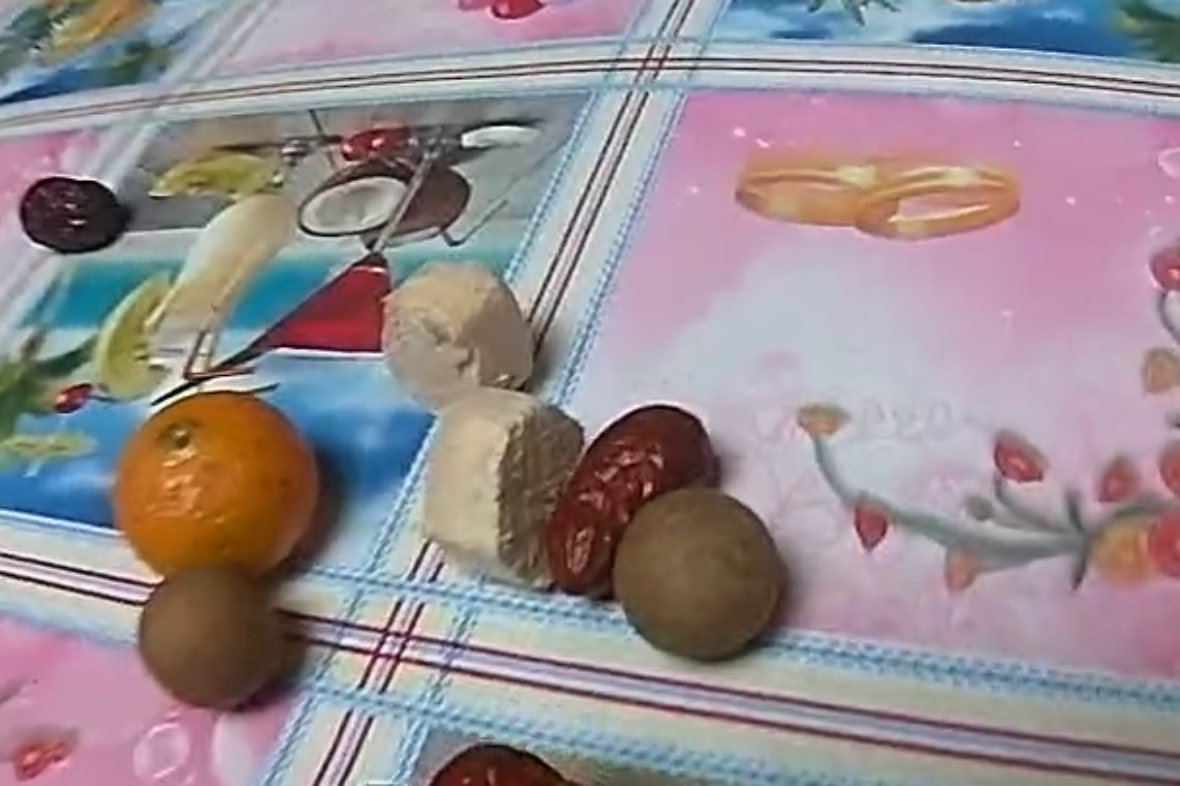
the pale round fruit located at (204, 635) how wide
A) 0.4 inches B) 0.8 inches C) 1.5 inches D) 0.2 inches
B
